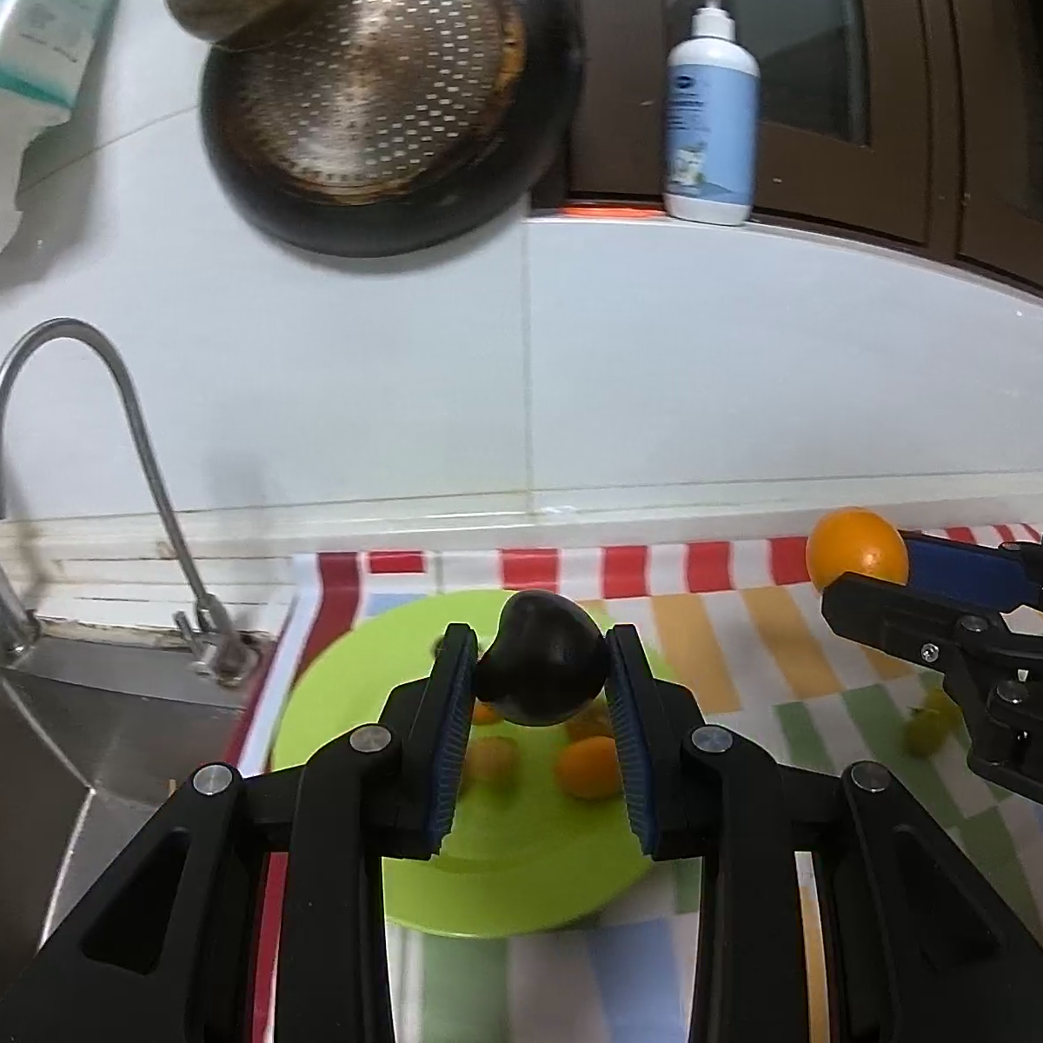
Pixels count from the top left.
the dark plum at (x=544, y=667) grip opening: 27mm
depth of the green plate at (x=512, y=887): 186mm
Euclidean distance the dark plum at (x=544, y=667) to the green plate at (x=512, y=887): 152mm
